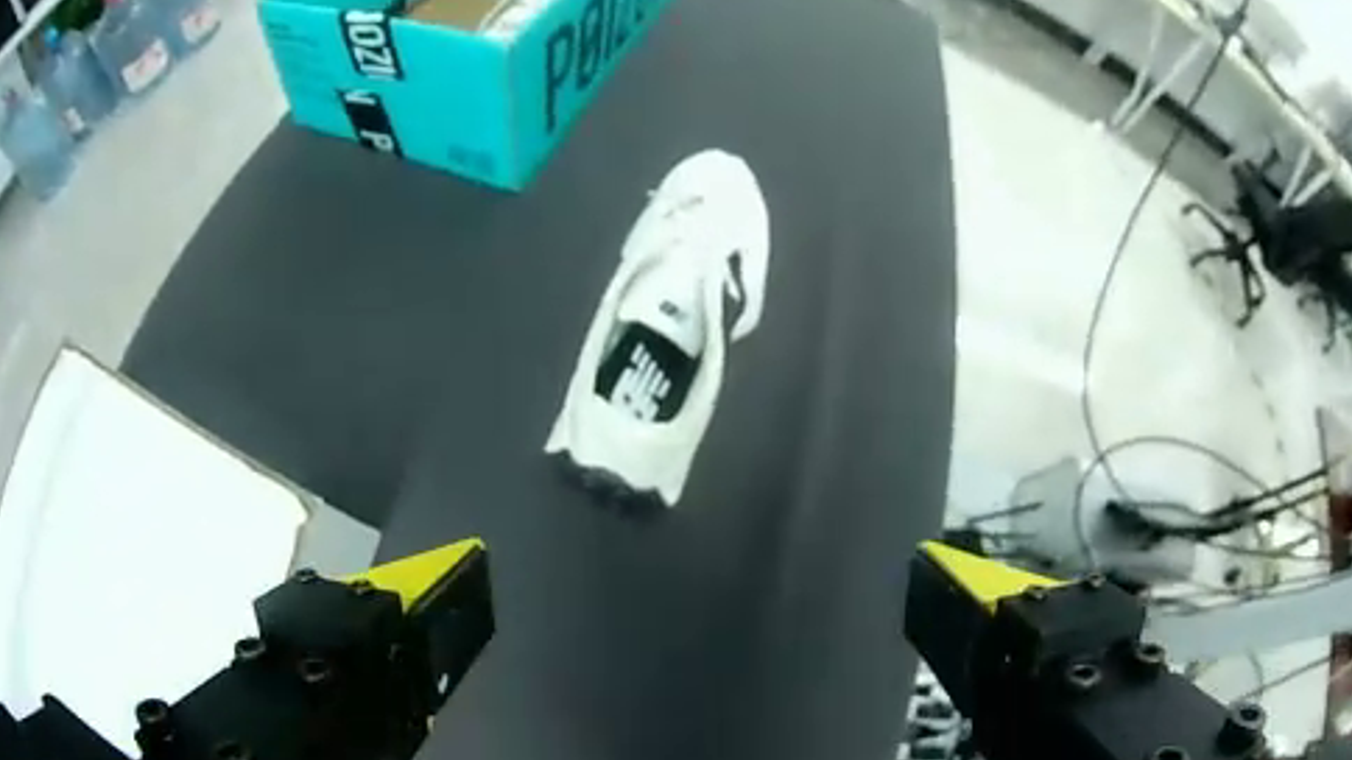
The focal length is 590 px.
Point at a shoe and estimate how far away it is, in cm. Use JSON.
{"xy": [688, 286], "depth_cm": 37.5}
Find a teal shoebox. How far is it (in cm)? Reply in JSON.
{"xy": [465, 104], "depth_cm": 39.7}
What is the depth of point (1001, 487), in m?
1.18
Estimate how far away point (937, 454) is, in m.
0.44
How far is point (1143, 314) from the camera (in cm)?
176.3
